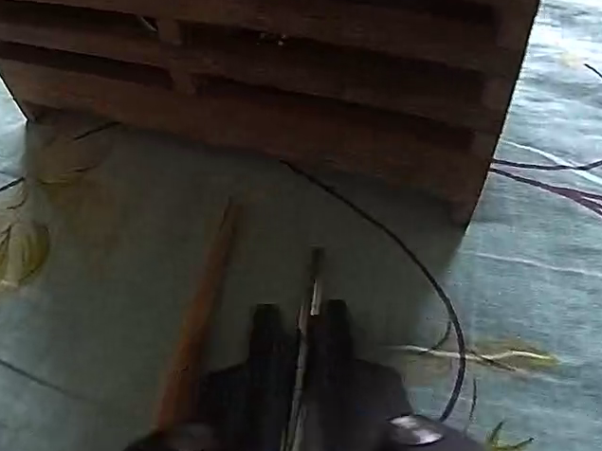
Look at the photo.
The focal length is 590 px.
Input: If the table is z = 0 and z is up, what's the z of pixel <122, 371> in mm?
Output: 0 mm.
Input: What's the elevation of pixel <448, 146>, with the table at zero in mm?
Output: 26 mm.
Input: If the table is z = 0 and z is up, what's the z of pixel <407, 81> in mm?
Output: 42 mm.
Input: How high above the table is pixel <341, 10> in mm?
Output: 57 mm.
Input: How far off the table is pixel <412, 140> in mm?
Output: 26 mm.
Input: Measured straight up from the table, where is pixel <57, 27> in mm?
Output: 41 mm.
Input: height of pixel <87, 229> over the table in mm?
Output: 0 mm.
